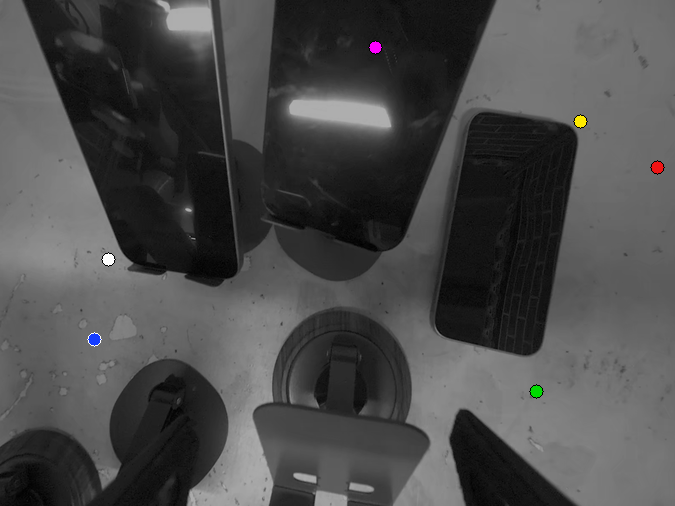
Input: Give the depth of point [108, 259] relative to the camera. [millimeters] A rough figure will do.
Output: 204 mm
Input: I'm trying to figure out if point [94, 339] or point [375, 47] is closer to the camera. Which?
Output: Point [375, 47]
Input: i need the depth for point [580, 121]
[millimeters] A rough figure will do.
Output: 214 mm
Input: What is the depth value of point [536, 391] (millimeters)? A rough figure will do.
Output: 197 mm
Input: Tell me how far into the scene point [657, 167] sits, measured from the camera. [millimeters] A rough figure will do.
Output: 211 mm
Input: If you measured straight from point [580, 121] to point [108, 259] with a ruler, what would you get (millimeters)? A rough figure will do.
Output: 354 mm
